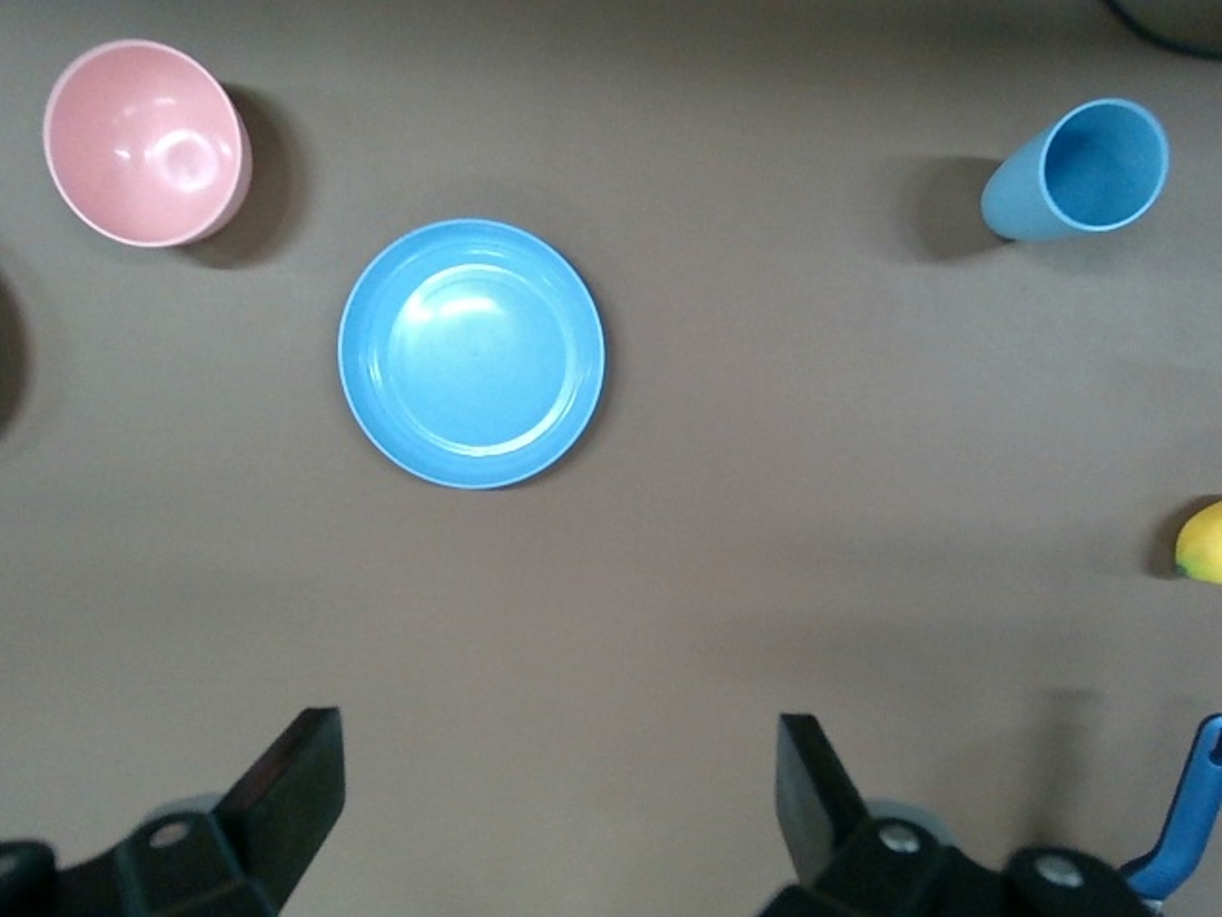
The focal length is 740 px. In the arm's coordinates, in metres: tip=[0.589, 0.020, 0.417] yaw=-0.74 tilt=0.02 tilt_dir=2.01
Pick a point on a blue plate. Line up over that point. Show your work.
Blue plate: pixel (472, 358)
Where the gripper would land: (607, 479)
Offset right in the image ≈ -0.102 m
Offset up in the image ≈ 0.097 m
Image right, in the arm's axes = (cos(yaw), sin(yaw)) = (cos(-0.74), sin(-0.74)) = (0.738, -0.674)
Image up, in the arm's axes = (-sin(yaw), cos(yaw)) = (0.674, 0.738)
Move = offset right × image right + offset up × image up = -0.102 × (0.738, -0.674) + 0.097 × (0.674, 0.738) = (-0.010, 0.140) m
Target = tip + move = (0.589, 0.020) + (-0.010, 0.140) = (0.579, 0.160) m
Length of the move = √((-0.010)² + 0.140²) = 0.140 m
Lined up already (within 0.02 m)? 0.140 ≥ 0.02, so no
